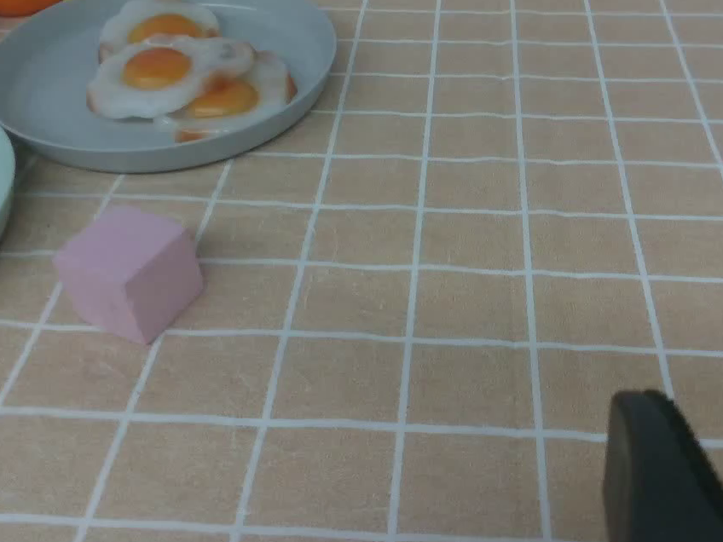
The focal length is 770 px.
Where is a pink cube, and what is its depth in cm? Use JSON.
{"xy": [124, 263], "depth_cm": 27.9}
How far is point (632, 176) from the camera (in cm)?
37.0
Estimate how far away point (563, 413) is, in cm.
27.2
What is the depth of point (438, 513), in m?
0.244
